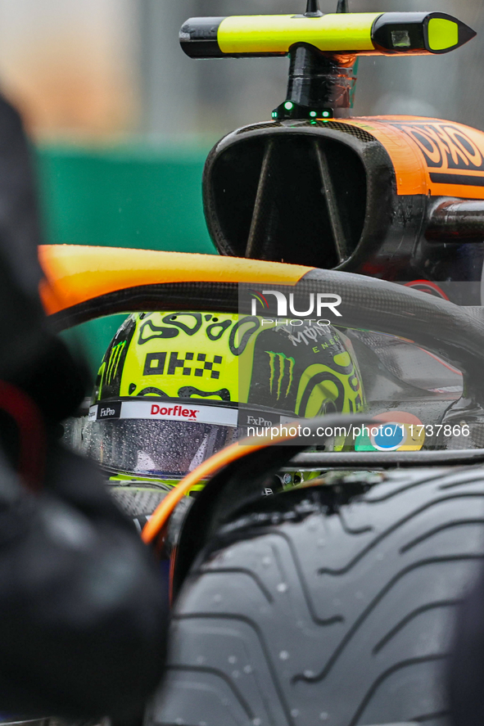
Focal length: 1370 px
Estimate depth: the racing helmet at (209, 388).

1.52 m.

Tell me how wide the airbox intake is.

0.22 m.

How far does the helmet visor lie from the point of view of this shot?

1.53 m.

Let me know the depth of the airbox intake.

1.57 m.

